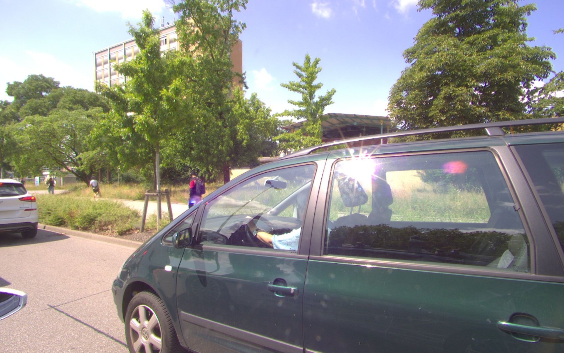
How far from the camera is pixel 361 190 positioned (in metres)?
1.82

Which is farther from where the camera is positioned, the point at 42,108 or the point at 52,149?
the point at 42,108

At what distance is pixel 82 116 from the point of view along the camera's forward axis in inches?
1077

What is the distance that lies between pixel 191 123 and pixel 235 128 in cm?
1129

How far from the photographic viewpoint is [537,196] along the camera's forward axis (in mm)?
1211

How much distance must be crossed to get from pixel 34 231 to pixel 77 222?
1073 millimetres

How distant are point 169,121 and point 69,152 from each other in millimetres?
32424

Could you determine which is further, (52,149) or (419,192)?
(52,149)

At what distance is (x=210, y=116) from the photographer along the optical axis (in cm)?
892

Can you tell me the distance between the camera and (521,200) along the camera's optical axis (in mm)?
1159

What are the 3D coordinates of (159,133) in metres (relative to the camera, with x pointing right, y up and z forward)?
(-3.50, 1.34, 8.23)

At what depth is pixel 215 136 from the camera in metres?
19.2

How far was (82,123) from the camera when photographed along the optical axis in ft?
87.9

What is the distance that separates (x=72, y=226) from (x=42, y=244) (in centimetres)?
208

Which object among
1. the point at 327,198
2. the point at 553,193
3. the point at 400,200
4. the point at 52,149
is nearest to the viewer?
the point at 553,193

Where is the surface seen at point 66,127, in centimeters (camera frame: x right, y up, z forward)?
(-2228, 542, 2974)

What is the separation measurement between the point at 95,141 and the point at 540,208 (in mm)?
20936

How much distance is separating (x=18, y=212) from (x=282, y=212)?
7964 mm

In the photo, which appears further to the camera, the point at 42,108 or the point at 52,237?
the point at 42,108

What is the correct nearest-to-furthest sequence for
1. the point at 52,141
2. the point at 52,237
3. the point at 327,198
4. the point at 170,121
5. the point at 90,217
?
the point at 327,198
the point at 170,121
the point at 52,237
the point at 90,217
the point at 52,141

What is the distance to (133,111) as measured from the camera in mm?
7336

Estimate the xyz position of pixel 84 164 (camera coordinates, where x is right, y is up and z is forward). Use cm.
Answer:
(-1783, 148, 2600)

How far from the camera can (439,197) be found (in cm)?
136
